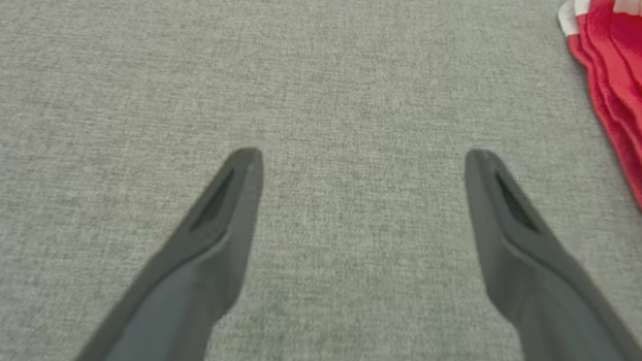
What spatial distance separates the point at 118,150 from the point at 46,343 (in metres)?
0.06

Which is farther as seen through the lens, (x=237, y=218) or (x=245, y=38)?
(x=245, y=38)

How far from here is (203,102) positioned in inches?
7.01

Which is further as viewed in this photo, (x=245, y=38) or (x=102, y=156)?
(x=245, y=38)

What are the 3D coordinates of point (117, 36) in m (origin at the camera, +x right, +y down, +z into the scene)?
(-0.078, -0.056, 0.194)

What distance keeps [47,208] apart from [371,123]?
105 mm

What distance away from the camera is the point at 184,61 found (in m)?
0.19

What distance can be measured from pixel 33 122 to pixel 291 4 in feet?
0.36

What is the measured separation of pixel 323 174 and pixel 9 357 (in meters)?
0.10

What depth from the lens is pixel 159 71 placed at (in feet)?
0.61

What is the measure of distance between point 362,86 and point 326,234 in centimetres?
6.5

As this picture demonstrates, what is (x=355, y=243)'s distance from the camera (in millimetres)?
152

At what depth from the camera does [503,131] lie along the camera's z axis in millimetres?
181

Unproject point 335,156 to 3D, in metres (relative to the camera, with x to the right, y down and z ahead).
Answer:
(0.005, -0.008, 0.169)

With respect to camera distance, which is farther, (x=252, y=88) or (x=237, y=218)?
(x=252, y=88)

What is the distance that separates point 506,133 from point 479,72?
0.03 metres

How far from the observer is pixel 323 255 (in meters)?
0.15

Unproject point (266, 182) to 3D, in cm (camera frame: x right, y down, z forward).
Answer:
(-1.7, 0.0, 16.2)

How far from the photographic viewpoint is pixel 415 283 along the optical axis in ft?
0.48

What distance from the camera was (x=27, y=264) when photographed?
142mm

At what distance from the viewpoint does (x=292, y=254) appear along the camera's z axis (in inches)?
5.86

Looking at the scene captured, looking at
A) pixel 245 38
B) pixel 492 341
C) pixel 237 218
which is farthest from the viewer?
pixel 245 38

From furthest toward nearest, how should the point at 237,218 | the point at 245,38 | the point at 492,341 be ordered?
the point at 245,38
the point at 492,341
the point at 237,218
